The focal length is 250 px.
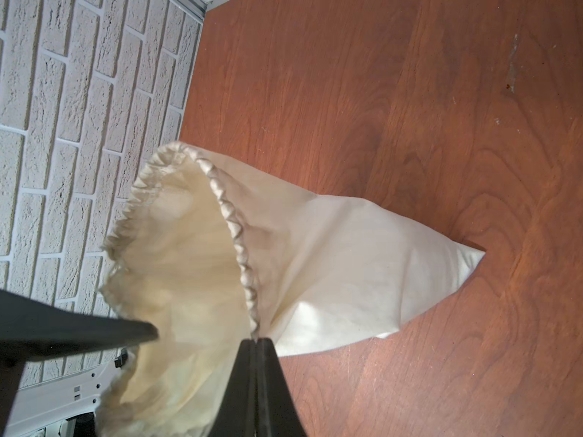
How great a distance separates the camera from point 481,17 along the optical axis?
0.936 feet

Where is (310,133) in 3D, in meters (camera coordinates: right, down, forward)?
(0.026, -0.124, 0.388)

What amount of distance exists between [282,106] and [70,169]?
0.50 metres

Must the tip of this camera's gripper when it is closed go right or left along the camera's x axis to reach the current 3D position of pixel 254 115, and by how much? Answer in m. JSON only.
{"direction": "left", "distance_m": 0.061}

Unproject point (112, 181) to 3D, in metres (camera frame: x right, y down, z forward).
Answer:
(-0.465, -0.090, 0.575)

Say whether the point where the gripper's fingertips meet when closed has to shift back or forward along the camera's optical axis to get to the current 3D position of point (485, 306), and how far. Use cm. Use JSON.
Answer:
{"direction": "forward", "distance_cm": 16.8}

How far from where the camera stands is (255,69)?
47.3 centimetres

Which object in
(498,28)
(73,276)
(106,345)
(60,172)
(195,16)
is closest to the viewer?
(106,345)

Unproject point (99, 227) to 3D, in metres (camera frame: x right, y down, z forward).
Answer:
(-0.503, 0.023, 0.577)

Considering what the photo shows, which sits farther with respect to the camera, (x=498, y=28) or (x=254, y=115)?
(x=254, y=115)

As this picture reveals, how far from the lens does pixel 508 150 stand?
0.27 metres

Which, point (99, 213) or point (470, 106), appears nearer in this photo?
point (470, 106)

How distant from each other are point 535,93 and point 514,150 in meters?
0.05

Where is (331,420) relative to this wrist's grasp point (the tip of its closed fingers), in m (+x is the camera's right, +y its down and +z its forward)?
(0.061, 0.195, 0.238)

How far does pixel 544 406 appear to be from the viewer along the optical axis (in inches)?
9.42

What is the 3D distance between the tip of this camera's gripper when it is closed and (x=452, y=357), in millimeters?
260

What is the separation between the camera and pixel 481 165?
0.899 ft

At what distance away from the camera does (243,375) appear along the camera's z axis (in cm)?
7.4

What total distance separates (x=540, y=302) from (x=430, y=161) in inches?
5.89

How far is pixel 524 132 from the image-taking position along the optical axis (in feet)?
0.85

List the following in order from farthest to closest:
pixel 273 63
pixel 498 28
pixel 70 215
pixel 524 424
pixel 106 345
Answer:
pixel 70 215, pixel 273 63, pixel 498 28, pixel 524 424, pixel 106 345

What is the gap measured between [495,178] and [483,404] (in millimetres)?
199

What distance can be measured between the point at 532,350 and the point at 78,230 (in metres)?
0.80

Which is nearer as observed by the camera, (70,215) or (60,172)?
(60,172)

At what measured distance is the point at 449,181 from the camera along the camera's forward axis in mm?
287

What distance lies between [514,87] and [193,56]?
70.8 cm

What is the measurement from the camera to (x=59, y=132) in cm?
46.6
